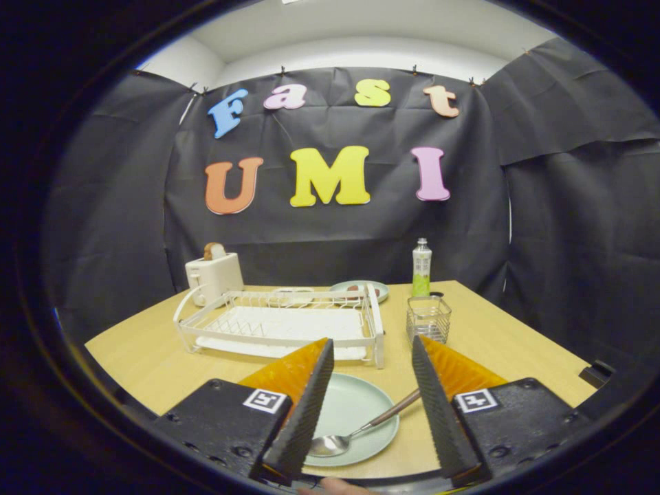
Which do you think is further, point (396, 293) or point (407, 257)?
point (407, 257)

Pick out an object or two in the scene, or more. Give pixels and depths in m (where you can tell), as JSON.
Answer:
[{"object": "toaster", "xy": [214, 277], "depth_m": 0.603}, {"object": "bottle", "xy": [421, 268], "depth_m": 0.619}, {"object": "plate", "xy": [359, 412], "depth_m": 0.199}, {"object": "wire basket", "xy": [429, 318]}, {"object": "dish rack", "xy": [283, 323], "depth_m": 0.491}, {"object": "table", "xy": [514, 344], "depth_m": 0.274}]

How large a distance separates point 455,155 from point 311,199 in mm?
705

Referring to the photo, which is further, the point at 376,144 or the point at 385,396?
the point at 376,144

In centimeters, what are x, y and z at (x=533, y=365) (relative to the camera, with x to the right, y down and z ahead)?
(32.4, 23.2, 19.1)

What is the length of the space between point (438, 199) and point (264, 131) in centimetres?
90.0

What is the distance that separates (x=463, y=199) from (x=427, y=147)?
329mm

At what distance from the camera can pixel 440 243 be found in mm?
883

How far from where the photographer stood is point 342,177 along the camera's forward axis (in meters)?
0.910

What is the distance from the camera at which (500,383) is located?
59 millimetres

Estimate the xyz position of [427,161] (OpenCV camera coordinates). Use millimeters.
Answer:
(420, -455, 857)

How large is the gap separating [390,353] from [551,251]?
79.0 cm

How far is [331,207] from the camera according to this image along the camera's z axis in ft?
3.034

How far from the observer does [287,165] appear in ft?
2.999

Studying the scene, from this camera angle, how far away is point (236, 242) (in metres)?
0.949

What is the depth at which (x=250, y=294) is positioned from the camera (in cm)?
57.0

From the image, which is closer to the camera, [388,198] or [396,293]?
[396,293]

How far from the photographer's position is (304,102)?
875mm
